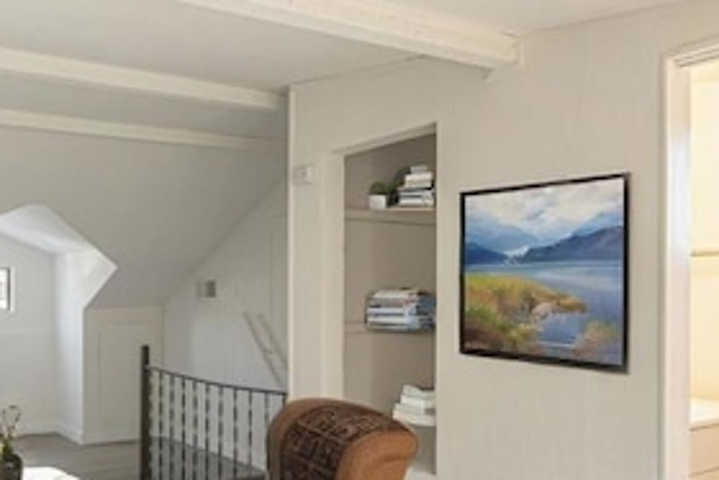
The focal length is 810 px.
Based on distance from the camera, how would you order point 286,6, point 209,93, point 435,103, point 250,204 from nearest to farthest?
1. point 286,6
2. point 435,103
3. point 209,93
4. point 250,204

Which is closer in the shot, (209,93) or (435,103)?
(435,103)

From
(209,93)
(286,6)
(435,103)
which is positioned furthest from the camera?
(209,93)

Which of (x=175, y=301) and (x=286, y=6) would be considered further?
(x=175, y=301)

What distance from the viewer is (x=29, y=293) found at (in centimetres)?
799

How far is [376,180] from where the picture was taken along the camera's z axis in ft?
13.6

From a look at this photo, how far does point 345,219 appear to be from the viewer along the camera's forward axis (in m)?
3.95

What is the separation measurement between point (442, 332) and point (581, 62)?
1.16 m

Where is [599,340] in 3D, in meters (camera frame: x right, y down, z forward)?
(0.80, 0.34, 2.75)

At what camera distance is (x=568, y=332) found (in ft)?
9.35

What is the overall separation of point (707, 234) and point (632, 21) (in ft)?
4.52

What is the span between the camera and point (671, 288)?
2604mm

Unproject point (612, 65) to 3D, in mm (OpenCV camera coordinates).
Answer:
(833, -571, 2799)

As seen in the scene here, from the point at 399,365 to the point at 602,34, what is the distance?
6.44 ft

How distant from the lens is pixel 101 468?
249 inches

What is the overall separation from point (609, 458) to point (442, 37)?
1.55 metres

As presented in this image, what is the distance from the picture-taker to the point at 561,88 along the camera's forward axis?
9.68ft

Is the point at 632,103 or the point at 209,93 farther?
the point at 209,93

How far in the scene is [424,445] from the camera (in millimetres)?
3811

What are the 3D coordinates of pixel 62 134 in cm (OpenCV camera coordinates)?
(-198, -69, 535)

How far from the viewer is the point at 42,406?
25.9 ft

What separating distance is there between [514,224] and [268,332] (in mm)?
3985

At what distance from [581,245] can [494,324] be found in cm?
48
